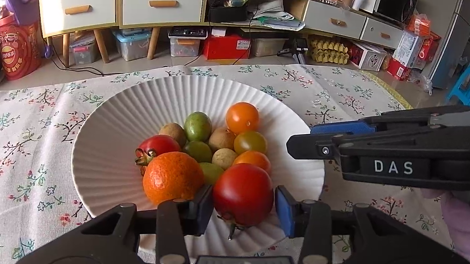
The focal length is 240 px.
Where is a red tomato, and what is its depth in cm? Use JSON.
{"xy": [243, 191], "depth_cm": 13.1}
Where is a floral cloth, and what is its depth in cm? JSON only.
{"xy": [37, 123], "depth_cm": 21.9}
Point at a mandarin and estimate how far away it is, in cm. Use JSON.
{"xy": [173, 175], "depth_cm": 14.3}
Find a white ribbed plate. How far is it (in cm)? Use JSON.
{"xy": [106, 174], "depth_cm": 16.1}
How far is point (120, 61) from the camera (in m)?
1.027
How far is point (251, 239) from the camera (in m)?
0.136
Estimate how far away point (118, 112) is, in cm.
21.2
